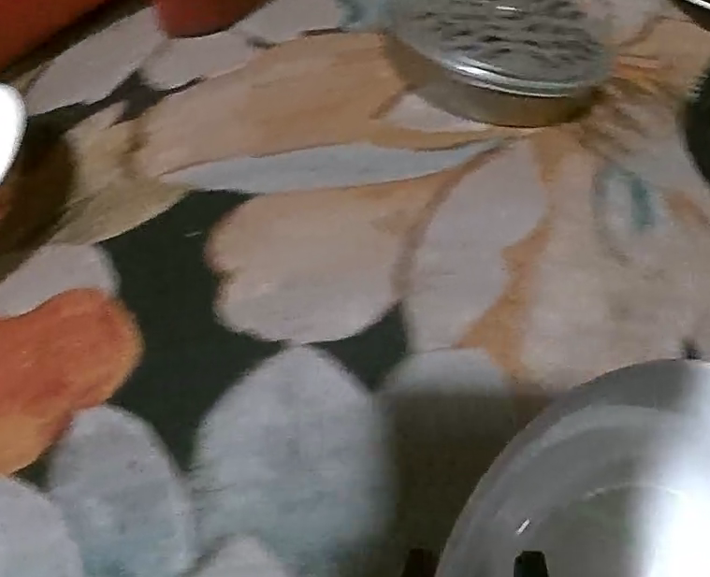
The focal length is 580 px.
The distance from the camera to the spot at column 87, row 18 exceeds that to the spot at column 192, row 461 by 13.7 cm.
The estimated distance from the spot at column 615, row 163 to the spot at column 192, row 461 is 27.5 cm.
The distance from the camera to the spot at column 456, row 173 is 29.3 cm.
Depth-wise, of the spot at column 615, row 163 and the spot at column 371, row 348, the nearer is the spot at column 371, row 348.
